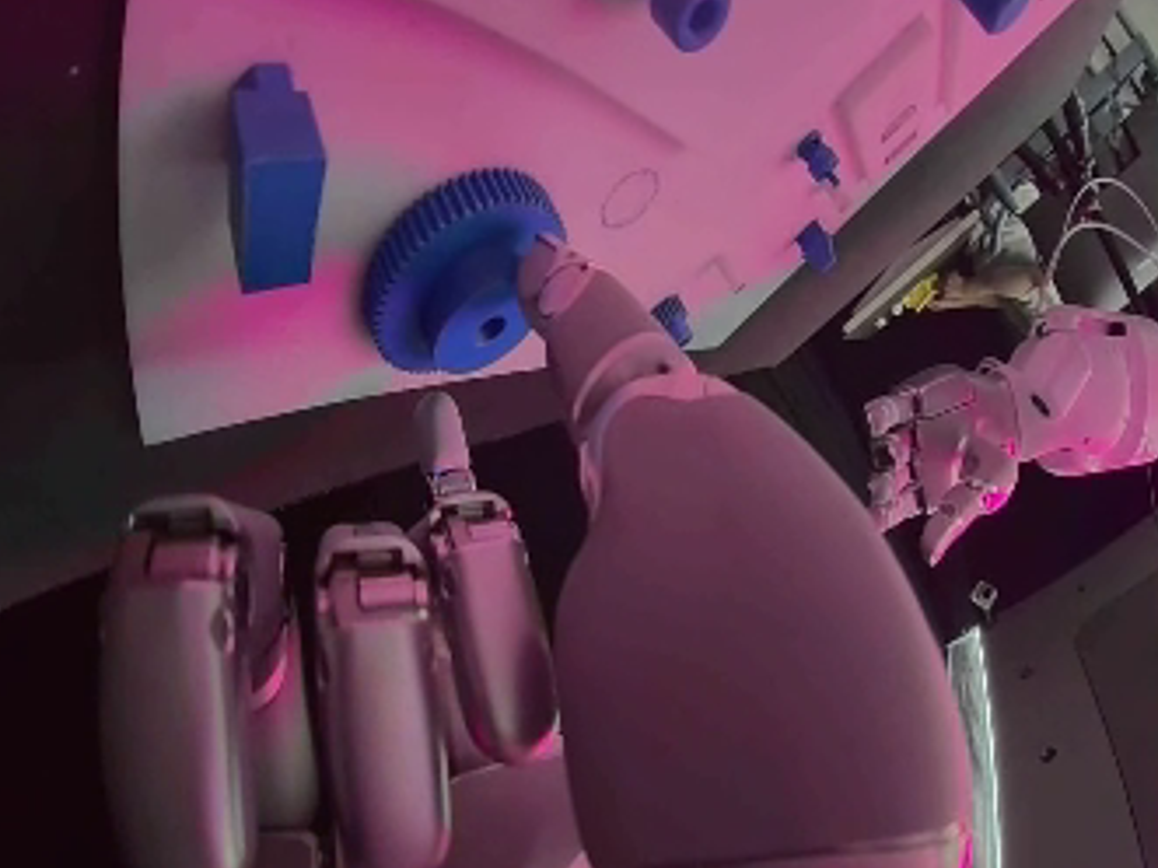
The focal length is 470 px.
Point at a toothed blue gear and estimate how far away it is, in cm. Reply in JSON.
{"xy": [439, 288], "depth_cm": 11.3}
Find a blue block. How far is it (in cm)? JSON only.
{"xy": [274, 155], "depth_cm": 5.2}
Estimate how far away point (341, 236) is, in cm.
9.8
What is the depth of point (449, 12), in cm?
6.7
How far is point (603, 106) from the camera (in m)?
0.108
